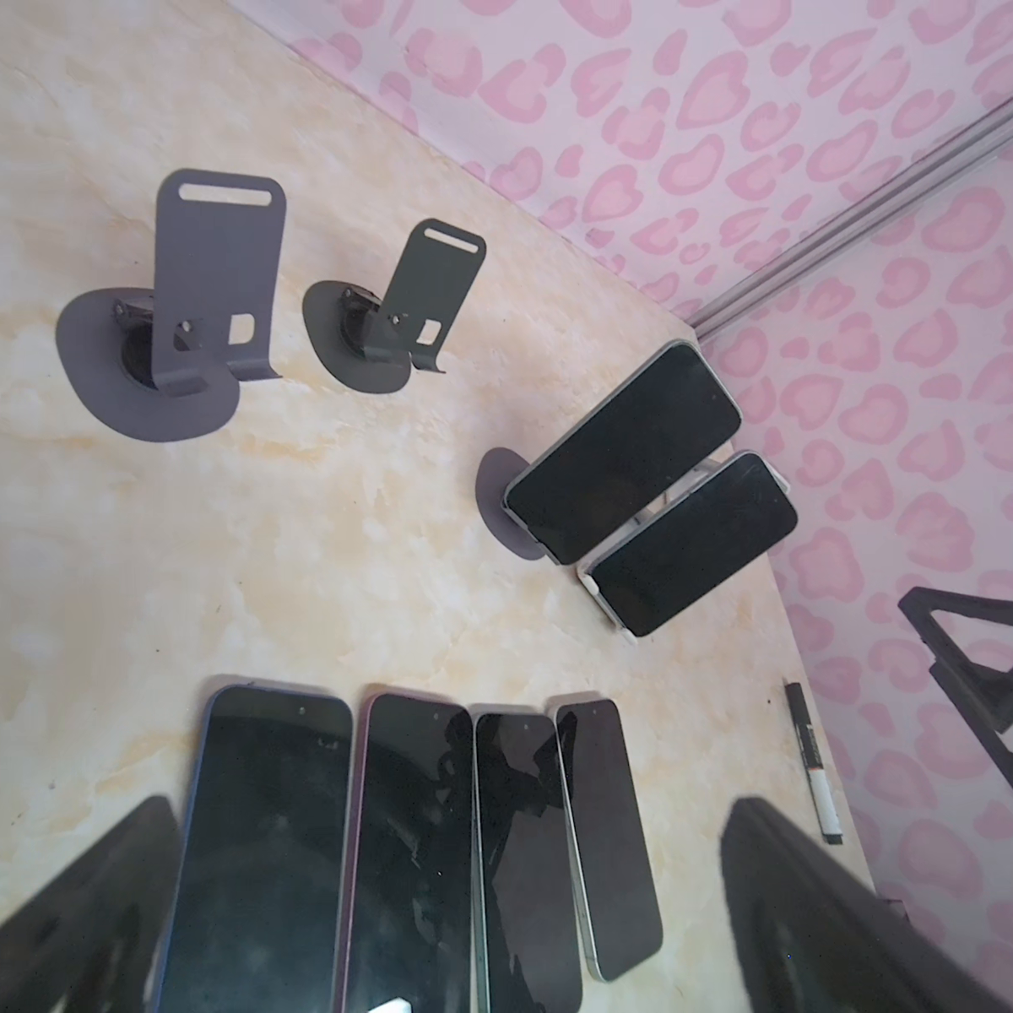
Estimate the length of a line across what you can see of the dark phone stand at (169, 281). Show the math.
Physical size ≈ 12.3 cm
Opposite edges: (162, 441), (175, 171)
Size in the image = √((175 - 162)² + (441 - 171)²) = 270 px
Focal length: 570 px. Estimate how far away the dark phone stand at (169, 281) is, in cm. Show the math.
Distance from the camera = focal length · physical size / size in the image = 570 · 12.3 / 270 = 26.0 cm
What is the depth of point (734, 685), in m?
0.56
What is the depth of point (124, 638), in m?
0.24
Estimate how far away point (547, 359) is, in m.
0.55
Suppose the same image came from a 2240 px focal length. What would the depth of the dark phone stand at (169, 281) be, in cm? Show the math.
Distance from the camera = focal length · physical size / size in the image = 2240 · 12.3 / 270 = 102.0 cm
